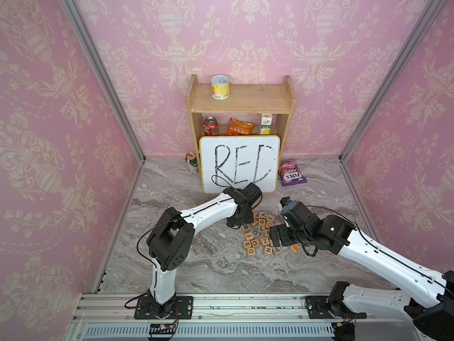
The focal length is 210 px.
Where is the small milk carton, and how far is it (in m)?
(266, 120), 0.896 m
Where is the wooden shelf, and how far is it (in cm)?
(279, 100), 84.2 cm
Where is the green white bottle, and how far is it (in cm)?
(191, 158), 107.3 cm
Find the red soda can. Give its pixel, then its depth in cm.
(210, 124), 90.8 cm
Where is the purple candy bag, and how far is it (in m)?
(290, 174), 1.108 m
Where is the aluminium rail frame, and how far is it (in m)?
(244, 317), 0.744 m
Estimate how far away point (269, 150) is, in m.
0.918
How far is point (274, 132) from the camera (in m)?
1.043
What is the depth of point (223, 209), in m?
0.593
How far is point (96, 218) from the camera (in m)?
0.862
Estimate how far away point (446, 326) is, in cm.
39.0
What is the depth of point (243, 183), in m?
0.990
